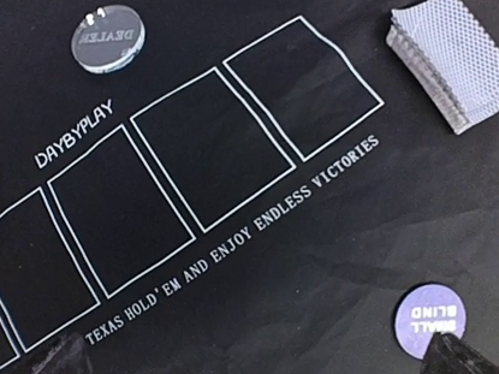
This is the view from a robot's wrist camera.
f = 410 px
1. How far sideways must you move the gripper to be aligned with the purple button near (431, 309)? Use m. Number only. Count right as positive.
0.106
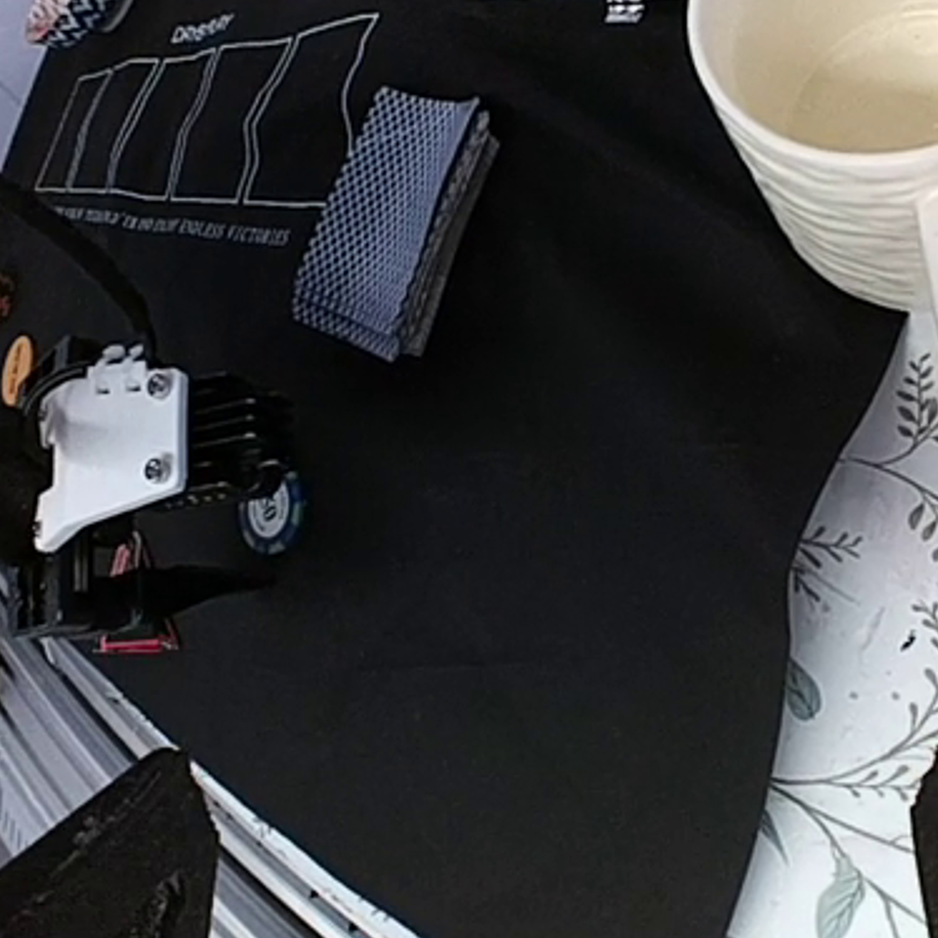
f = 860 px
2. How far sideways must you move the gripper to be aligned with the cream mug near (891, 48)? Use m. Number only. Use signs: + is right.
0.098
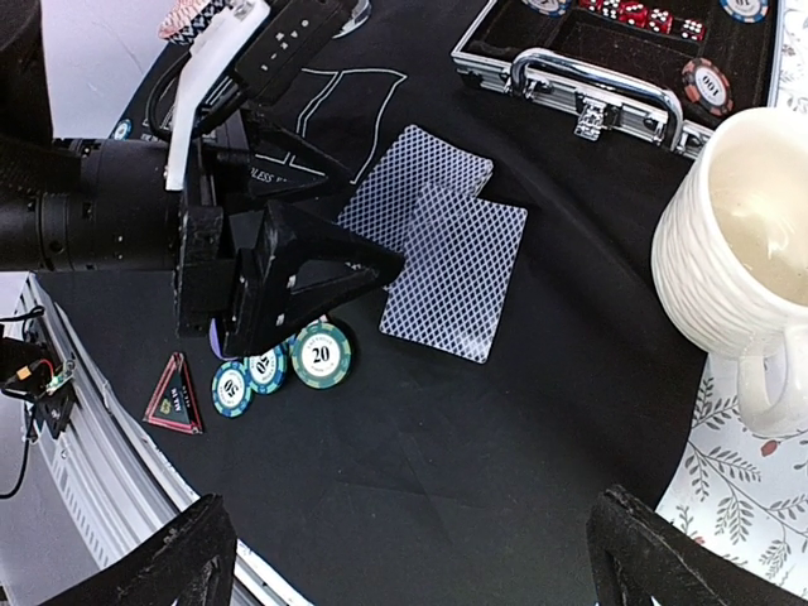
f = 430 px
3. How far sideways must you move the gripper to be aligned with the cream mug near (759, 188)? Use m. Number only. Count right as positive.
0.173
